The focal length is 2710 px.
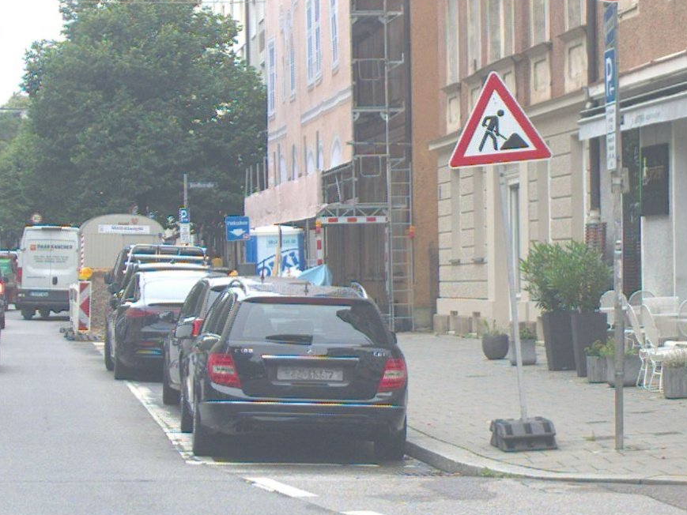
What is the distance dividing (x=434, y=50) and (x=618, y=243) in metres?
19.2

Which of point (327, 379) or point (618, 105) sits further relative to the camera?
point (618, 105)

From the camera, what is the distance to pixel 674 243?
36210 mm

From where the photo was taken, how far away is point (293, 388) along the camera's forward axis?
21586 mm

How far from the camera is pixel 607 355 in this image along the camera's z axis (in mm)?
32597

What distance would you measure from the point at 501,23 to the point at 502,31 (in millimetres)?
153

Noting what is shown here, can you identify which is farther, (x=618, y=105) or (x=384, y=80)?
(x=384, y=80)

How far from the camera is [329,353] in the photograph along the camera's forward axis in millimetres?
21660

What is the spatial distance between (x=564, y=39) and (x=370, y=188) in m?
25.5

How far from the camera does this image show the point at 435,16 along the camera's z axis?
57393mm

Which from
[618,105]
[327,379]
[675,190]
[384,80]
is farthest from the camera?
[384,80]

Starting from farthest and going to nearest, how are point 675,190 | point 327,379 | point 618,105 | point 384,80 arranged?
point 384,80 > point 618,105 > point 675,190 > point 327,379

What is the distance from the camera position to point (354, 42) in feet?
200

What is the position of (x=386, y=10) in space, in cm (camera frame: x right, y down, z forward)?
(90, -514, 5702)

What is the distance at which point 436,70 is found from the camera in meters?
57.6

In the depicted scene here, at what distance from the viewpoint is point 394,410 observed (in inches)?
850

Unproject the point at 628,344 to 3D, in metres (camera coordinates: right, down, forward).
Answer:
(3.27, 0.99, 31.23)

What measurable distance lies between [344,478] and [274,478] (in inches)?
23.6

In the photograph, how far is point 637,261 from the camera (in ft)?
126

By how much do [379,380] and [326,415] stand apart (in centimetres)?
51

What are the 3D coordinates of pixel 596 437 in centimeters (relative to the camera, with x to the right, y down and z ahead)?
(207, 146, 2225)

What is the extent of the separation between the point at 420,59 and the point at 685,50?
25.9 m
